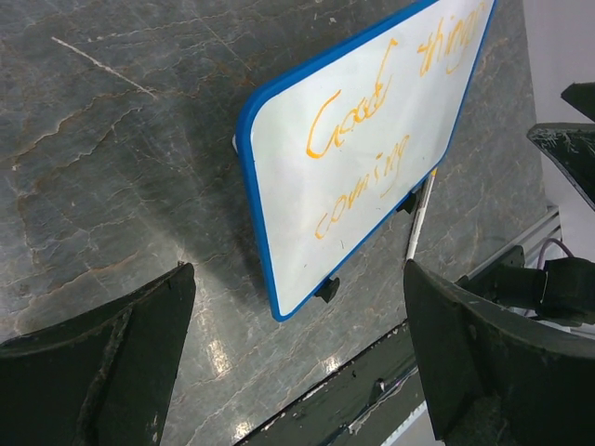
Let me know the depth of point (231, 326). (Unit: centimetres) 30.8
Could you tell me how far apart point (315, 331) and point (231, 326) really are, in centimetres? 9.4
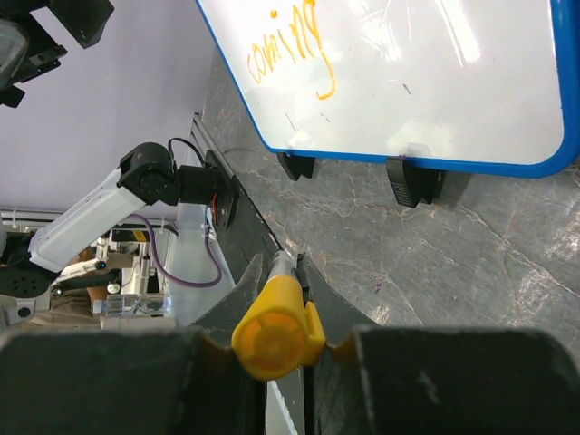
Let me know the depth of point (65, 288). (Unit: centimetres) 136.7
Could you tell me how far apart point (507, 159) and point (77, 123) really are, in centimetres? 82.9
